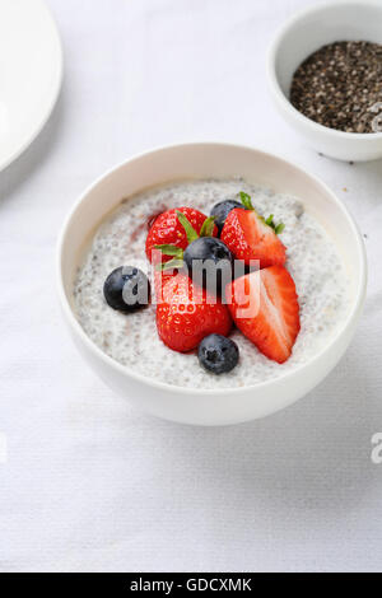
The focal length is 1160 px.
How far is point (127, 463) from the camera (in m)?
0.444
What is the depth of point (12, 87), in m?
0.531
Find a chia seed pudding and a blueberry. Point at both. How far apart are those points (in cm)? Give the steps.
Chia seed pudding: at (140, 326), depth ≈ 42.8 cm
Blueberry: at (209, 264), depth ≈ 41.7 cm
Gap in the image plane ≈ 3.4 cm
Depth gap = 42.8 − 41.7 = 1.1 cm
Straight-line distance = √(gap in the image plane² + depth gap²) = √(3.4² + 1.1²) = 3.6 cm
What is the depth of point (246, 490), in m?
0.438
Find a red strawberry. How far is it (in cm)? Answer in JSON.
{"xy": [266, 311], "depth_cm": 41.6}
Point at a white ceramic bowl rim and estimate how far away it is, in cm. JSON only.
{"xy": [201, 391], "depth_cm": 39.6}
